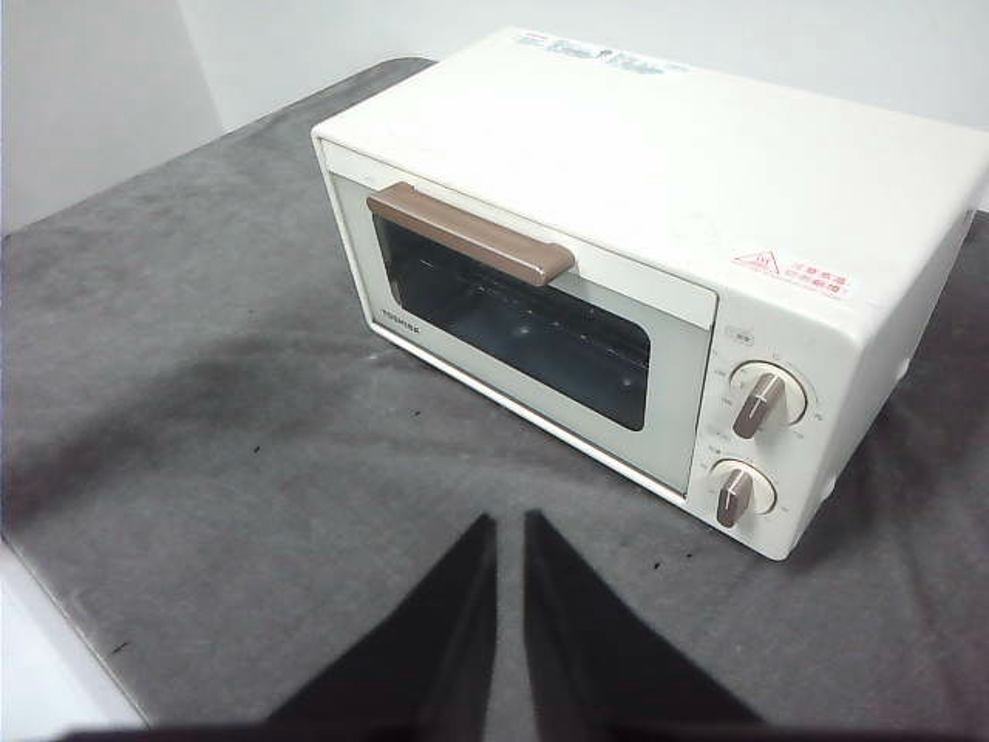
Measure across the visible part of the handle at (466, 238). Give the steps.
True span ≈ 2.2 cm
Edge pixels: (461, 252), (476, 217)
Span in pixels = √((476 − 461)² + (252 − 217)²) = 38 px
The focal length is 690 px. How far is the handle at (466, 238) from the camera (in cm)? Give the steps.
Distance from the camera = focal length × true span ÷ span in pixels = 690 × 2.2 ÷ 38 = 39.9 cm
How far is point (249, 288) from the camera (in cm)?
67.2
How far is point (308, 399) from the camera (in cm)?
55.9
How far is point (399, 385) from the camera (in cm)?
56.3
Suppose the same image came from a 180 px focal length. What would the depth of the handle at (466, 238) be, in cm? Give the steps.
Distance from the camera = focal length × true span ÷ span in pixels = 180 × 2.2 ÷ 38 = 10.4 cm
